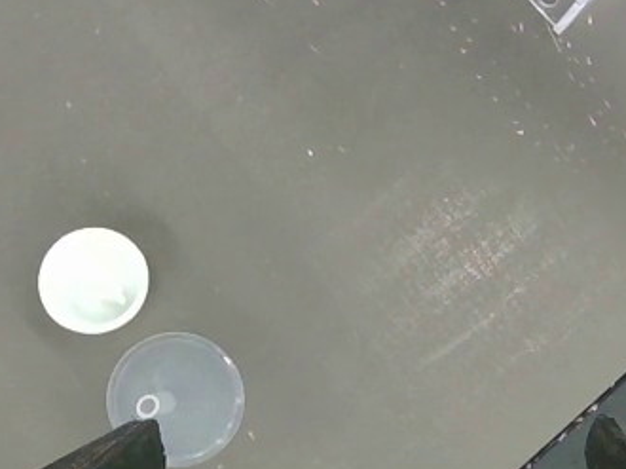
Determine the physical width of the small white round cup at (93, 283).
4.5 cm
